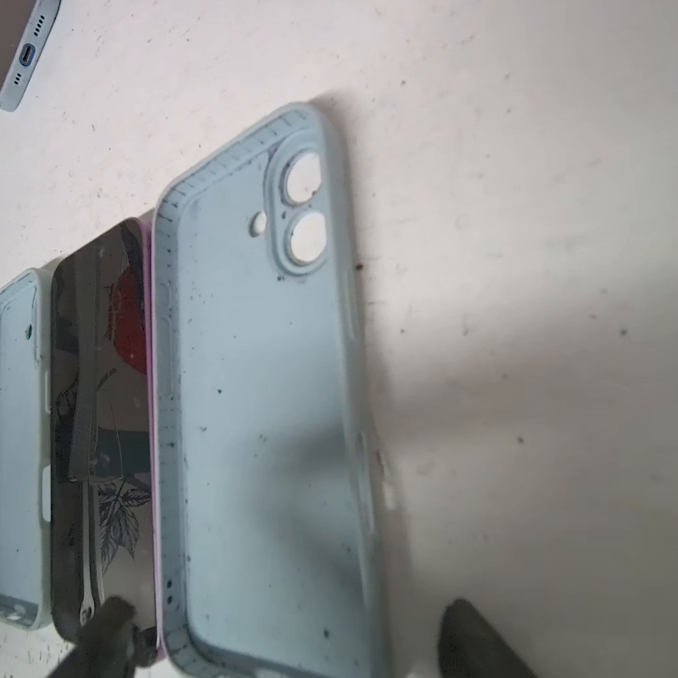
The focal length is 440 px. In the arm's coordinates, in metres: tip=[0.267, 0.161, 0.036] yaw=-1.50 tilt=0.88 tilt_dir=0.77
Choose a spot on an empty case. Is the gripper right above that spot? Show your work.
Empty case: pixel (263, 420)
Going straight down, the gripper lands at: (343, 594)
Offset right in the image ≈ -0.025 m
Offset up in the image ≈ 0.042 m
Image right, in the arm's axes = (cos(yaw), sin(yaw)) = (cos(-1.50), sin(-1.50)) = (0.071, -0.997)
Image up, in the arm's axes = (-sin(yaw), cos(yaw)) = (0.997, 0.071)
Move = offset right × image right + offset up × image up = -0.025 × (0.071, -0.997) + 0.042 × (0.997, 0.071) = (0.040, 0.028) m
New position = tip + move = (0.267, 0.161) + (0.040, 0.028) = (0.307, 0.189) m
Distance to move = √(0.040² + 0.028²) = 0.049 m
Lined up (within 0.02 m)? 0.049 ≥ 0.02, so no
